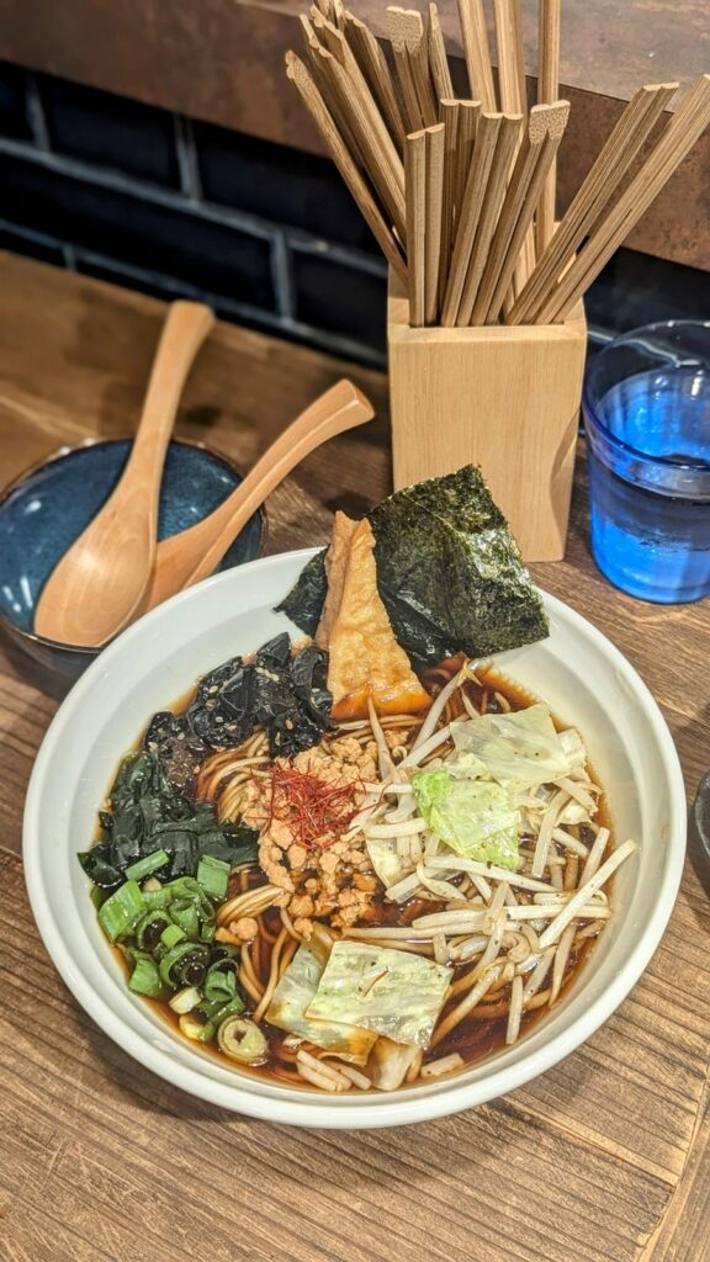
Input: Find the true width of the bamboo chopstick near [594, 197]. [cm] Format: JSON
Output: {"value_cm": 1.0}
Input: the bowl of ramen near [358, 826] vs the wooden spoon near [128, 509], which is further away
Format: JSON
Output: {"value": "wooden spoon"}
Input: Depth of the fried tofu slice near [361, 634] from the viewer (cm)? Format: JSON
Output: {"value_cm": 67.1}
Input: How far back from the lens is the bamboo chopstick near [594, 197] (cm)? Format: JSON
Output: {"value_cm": 60.6}
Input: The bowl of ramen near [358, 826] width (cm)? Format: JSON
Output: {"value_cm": 22.4}
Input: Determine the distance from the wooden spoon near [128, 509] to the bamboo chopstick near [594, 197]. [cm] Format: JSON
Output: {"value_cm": 24.3}
